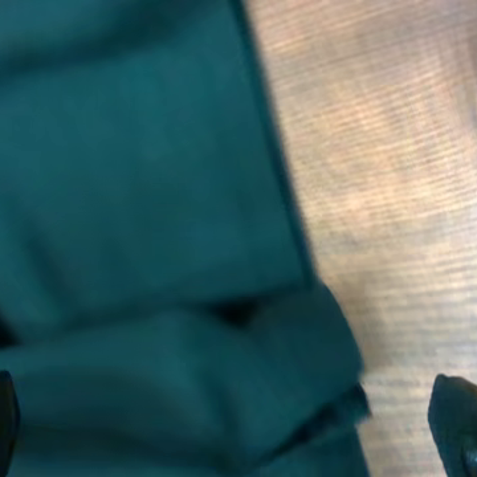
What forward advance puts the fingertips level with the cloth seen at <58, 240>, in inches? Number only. 3
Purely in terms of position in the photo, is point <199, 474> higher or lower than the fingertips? lower
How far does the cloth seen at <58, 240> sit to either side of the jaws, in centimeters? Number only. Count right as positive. -7
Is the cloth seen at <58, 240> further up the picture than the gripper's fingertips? yes
